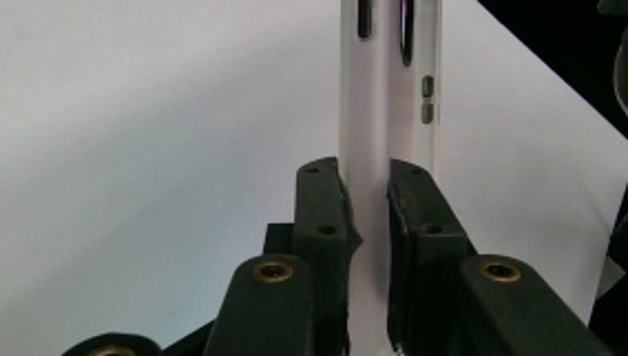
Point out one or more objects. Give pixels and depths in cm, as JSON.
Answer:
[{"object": "thin case", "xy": [374, 69], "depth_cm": 10.7}]

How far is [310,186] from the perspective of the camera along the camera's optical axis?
104 mm

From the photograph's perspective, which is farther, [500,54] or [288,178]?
[500,54]

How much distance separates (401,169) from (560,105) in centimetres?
43.7

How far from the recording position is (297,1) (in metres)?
0.368

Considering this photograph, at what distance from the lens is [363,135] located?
0.358 ft

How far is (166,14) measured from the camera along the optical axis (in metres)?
0.299

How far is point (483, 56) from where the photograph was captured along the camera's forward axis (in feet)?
1.509

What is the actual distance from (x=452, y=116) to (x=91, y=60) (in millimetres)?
259

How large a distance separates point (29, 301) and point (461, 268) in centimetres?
17.5

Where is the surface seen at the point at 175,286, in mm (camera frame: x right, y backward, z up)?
(-61, -213, -48)

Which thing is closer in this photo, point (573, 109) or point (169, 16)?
point (169, 16)

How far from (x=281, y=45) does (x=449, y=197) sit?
0.155 meters

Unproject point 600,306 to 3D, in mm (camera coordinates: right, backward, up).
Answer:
(240, -388, -107)

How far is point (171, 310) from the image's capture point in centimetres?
20.6

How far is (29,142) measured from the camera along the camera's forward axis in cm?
21.9

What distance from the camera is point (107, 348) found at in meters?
0.062

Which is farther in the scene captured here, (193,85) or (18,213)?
(193,85)
